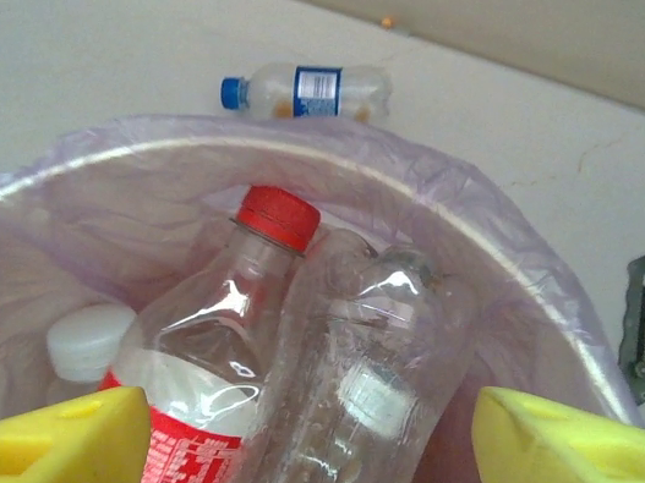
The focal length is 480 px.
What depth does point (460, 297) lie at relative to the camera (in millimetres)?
155

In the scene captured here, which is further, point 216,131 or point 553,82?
point 553,82

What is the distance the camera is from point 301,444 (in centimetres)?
15.4

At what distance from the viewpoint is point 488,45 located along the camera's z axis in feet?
1.670

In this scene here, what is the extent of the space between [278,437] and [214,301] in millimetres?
51

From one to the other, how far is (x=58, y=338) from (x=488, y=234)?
0.575 ft

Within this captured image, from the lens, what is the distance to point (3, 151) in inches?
19.02

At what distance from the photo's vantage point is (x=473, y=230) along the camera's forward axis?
0.141 m

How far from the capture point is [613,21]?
0.428m

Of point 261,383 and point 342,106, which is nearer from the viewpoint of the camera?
point 261,383

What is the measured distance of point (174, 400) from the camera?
156 millimetres

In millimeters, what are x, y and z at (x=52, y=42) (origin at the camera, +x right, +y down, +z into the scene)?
(-302, -223, 521)

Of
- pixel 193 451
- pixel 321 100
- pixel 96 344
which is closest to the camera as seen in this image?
pixel 193 451

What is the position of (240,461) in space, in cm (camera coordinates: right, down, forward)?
(-2.7, 7.4, 15.9)

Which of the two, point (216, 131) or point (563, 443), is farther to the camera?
point (216, 131)

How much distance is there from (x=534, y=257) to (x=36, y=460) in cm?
12.7

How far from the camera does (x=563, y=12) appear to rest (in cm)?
43.9

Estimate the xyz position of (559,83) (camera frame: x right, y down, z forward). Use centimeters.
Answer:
(24.5, -16.3, 50.1)

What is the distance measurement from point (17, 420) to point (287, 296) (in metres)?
0.107

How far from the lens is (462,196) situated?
0.475 feet

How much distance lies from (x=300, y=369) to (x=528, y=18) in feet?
1.446

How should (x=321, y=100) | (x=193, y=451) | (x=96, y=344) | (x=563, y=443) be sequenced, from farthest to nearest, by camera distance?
(x=321, y=100) > (x=96, y=344) > (x=193, y=451) > (x=563, y=443)

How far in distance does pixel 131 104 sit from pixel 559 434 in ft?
1.688
